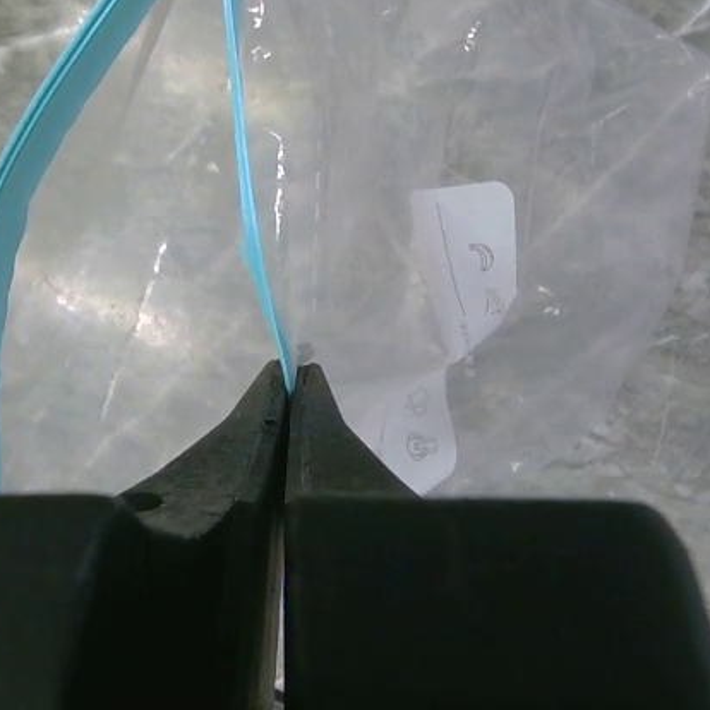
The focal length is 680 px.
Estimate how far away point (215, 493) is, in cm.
7.9
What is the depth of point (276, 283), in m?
0.338
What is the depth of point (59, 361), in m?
0.354
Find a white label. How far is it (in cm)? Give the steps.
Pixel: (465, 225)
Edge pixels: (460, 185), (477, 344)
Size in the image = sqrt((477 - 460)^2 + (344 - 185)^2) = 160 px
True size: about 8.0 cm
Distance = focal length * true size / size in the image = 680 * 8.0 / 160 = 34.0 cm
